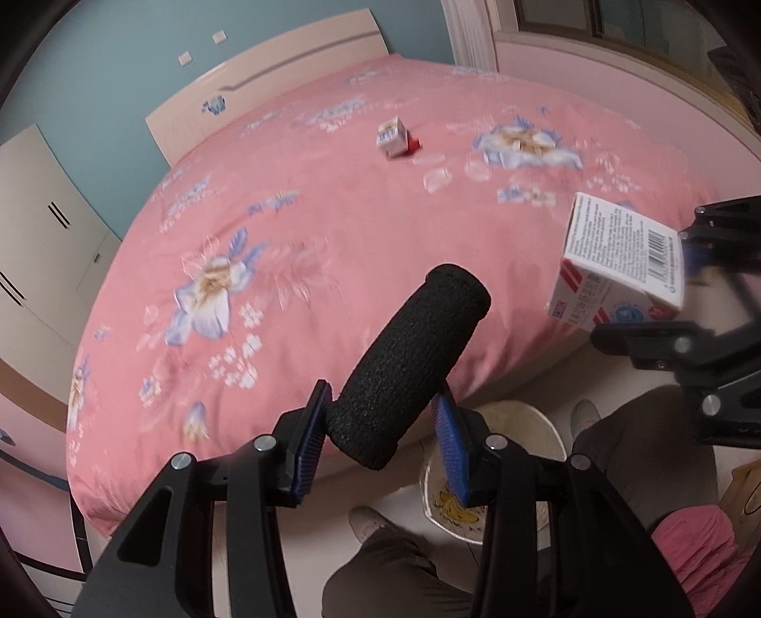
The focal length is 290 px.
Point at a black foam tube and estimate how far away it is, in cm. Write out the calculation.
Position in the image: (413, 355)
Opposite edges: (375, 340), (440, 386)
Size in the image = √((440 − 375)² + (386 − 340)²) = 80 px
True size ≈ 3.1 cm
Depth = focal length × true size ÷ size in the image = 290 × 3.1 ÷ 80 = 11.2 cm
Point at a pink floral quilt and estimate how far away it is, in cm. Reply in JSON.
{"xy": [270, 256], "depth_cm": 40.8}
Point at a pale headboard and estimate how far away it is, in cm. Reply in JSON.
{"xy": [220, 101], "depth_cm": 135.5}
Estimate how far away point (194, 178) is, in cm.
96.4
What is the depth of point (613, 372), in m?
0.631
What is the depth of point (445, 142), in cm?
47.4
